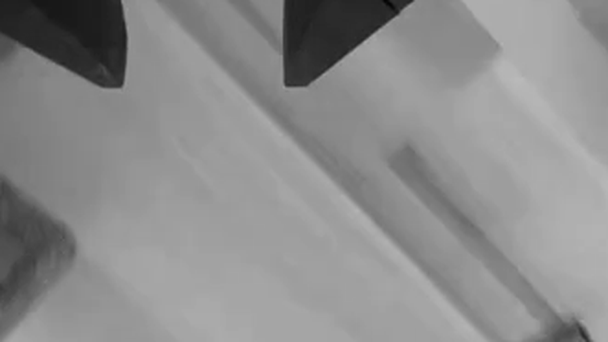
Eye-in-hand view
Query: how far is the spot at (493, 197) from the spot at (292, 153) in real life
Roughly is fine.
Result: Approximately 193 mm
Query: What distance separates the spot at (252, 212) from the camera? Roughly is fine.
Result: Approximately 206 mm
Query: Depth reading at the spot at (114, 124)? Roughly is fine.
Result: Approximately 198 mm
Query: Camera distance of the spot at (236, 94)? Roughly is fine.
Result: Approximately 192 mm
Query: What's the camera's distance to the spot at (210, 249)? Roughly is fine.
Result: Approximately 213 mm
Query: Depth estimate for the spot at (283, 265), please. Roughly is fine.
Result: Approximately 213 mm
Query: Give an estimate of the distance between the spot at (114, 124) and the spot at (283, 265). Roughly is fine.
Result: Approximately 77 mm
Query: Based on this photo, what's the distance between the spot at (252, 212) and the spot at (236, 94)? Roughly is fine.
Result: Approximately 42 mm
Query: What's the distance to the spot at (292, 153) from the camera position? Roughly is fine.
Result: Approximately 198 mm
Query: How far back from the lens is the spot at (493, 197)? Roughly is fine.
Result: Approximately 354 mm
